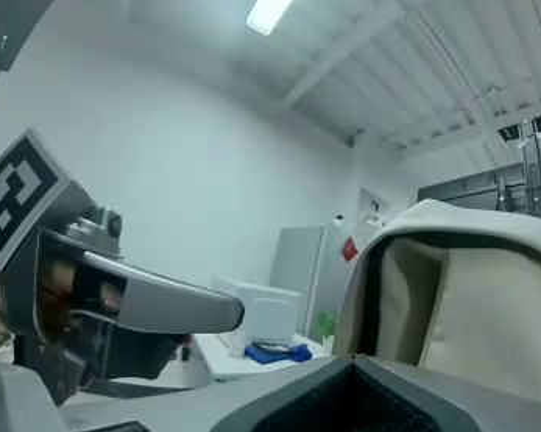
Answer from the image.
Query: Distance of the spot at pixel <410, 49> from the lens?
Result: approximately 1.52 m
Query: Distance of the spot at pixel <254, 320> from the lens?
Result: approximately 0.99 m
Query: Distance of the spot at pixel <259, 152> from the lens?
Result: approximately 2.27 m
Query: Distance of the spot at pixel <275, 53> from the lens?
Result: approximately 2.07 m
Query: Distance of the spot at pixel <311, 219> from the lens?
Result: approximately 2.36 m
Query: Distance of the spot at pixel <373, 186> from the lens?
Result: approximately 2.55 m
